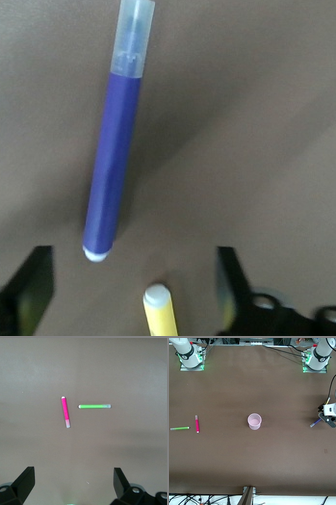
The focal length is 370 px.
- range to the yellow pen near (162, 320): 8.3 inches
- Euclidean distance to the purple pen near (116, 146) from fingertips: 2.1 inches
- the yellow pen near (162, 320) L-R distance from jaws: Right by 0.5 inches
